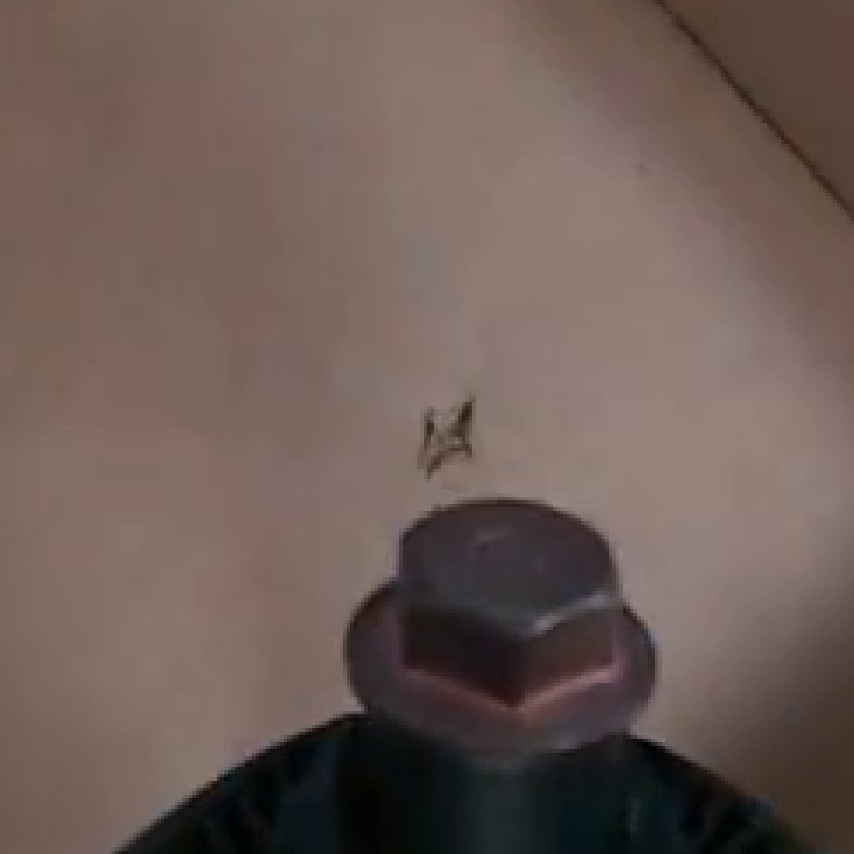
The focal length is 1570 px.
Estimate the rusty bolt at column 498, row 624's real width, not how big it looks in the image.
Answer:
19 mm
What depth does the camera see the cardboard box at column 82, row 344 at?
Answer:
197 mm
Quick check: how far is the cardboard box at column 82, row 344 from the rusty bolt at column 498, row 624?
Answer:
115 mm
